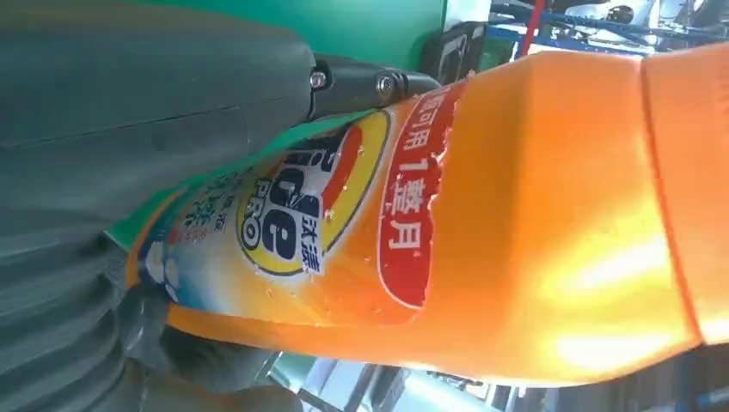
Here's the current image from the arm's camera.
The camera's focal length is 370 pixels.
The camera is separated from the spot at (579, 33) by 226.2 cm.
